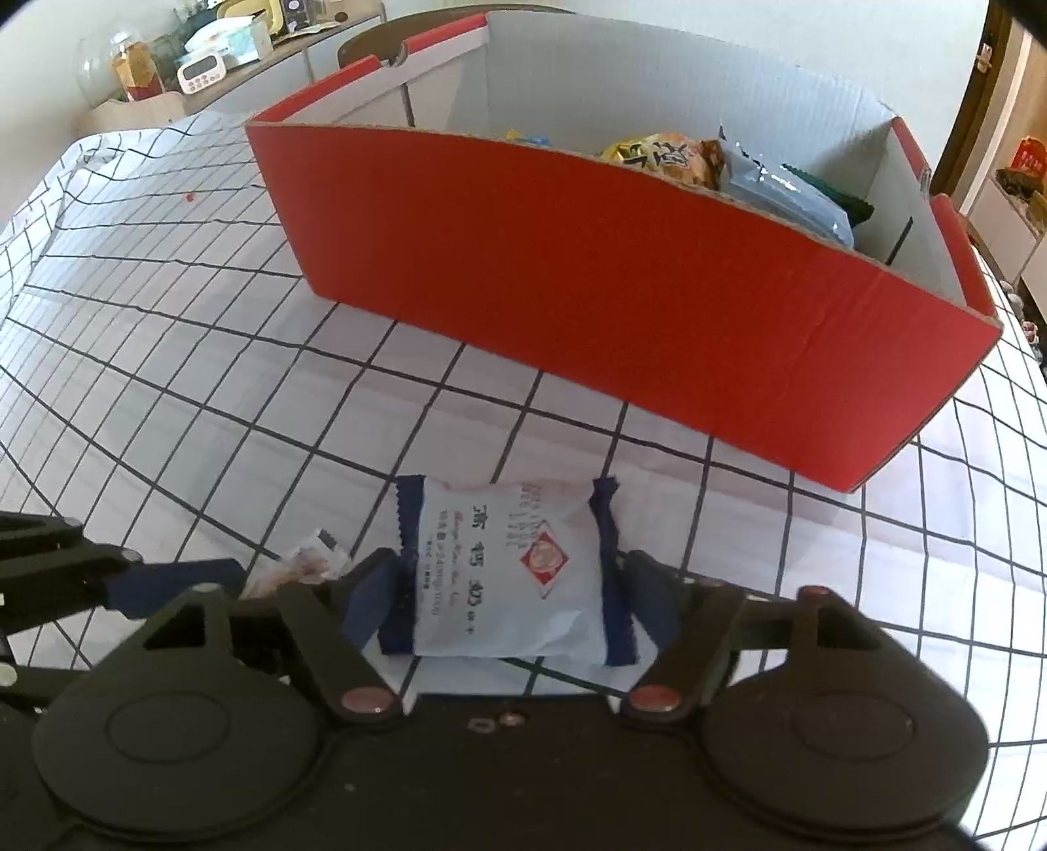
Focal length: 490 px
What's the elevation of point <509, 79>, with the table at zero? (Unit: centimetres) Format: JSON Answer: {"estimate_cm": 5.5}
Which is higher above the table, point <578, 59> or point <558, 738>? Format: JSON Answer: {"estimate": "point <558, 738>"}
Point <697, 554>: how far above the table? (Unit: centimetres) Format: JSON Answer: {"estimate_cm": 0.0}
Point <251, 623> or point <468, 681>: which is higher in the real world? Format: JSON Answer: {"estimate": "point <251, 623>"}
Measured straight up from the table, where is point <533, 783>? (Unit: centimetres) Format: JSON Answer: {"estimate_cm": 11.1}
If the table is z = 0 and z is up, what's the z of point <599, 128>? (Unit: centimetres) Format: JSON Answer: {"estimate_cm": 2.5}
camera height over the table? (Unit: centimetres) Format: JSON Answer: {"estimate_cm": 16.6}
